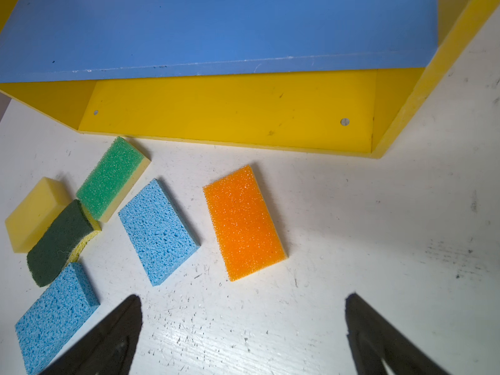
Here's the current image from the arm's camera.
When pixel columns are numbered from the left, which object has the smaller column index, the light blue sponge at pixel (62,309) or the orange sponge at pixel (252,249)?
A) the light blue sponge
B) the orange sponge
A

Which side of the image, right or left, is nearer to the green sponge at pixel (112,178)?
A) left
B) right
A

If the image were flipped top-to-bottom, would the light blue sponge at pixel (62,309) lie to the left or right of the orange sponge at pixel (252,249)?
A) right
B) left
B

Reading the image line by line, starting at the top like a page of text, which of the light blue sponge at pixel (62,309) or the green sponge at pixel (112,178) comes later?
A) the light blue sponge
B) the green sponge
A

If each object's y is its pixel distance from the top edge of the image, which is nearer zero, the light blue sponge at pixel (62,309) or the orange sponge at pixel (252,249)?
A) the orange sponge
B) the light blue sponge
A

